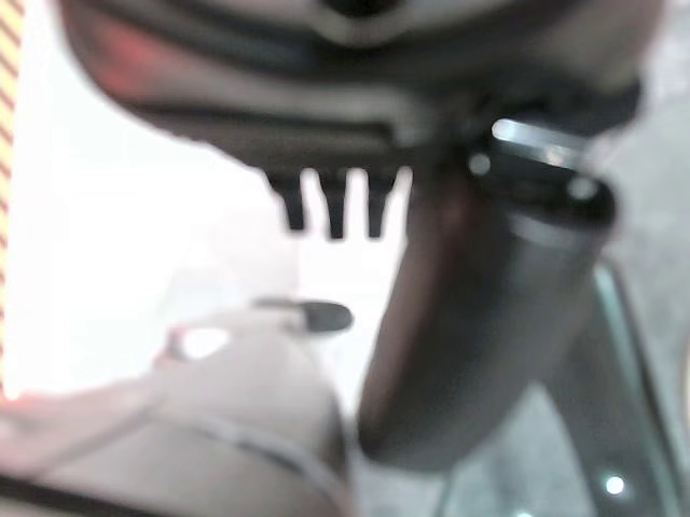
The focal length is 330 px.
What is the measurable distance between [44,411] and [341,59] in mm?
144

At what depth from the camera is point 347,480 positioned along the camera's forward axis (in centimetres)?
12.4

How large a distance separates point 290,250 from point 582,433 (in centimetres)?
45.3

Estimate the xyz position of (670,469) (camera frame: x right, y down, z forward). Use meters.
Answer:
(0.189, 0.121, 0.196)

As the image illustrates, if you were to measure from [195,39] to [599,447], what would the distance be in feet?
0.95

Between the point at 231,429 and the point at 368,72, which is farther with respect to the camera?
the point at 231,429

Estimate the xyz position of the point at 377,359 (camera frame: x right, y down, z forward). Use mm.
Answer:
(5, 25, 94)

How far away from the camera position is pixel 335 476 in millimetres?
116

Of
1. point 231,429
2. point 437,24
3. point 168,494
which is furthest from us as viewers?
point 231,429

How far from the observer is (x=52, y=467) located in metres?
0.10

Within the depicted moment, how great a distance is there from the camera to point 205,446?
3.84 inches

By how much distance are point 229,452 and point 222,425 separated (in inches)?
0.51

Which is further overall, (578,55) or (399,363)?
(399,363)

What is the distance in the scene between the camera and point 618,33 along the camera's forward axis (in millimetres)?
37

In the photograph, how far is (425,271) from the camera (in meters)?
0.06

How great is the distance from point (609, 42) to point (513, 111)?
0.01 meters

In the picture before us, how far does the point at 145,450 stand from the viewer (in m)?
0.12

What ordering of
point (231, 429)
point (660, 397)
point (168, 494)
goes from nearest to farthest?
1. point (168, 494)
2. point (231, 429)
3. point (660, 397)

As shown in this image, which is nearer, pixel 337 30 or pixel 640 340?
pixel 337 30

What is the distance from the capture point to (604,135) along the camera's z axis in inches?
1.95

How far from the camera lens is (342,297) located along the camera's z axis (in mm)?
561

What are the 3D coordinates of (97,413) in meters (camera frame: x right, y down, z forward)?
(-0.082, 0.044, 0.101)
